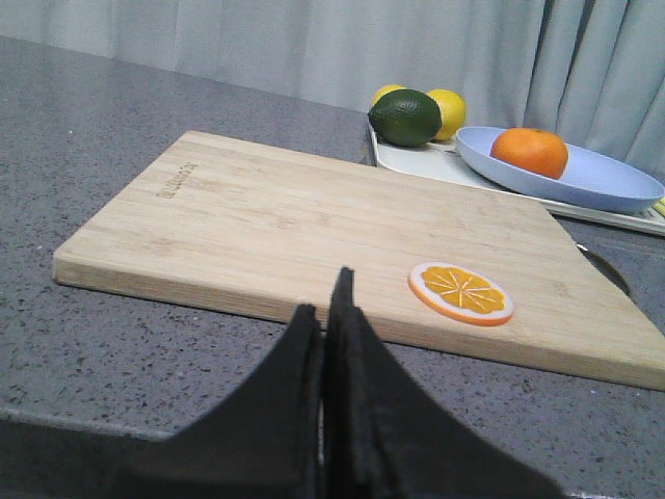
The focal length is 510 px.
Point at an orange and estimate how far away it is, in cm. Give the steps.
Pixel: (538, 151)
Edges: (497, 137), (566, 160)
Span in pixels = √((566 − 497)² + (160 − 137)²) = 73 px
True span ≈ 7.2 cm
Depth = focal length × true span ÷ span in pixels = 510 × 7.2 ÷ 73 = 50.3 cm
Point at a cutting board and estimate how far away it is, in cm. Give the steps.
Pixel: (232, 226)
Edges: (109, 204), (624, 295)
Span in pixels = √((624 − 109)² + (295 − 204)²) = 523 px
True span ≈ 32.8 cm
Depth = focal length × true span ÷ span in pixels = 510 × 32.8 ÷ 523 = 32.0 cm
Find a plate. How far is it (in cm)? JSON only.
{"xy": [617, 179], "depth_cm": 61.4}
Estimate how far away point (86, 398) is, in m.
0.193
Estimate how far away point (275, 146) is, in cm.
53.6
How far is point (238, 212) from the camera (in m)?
0.328
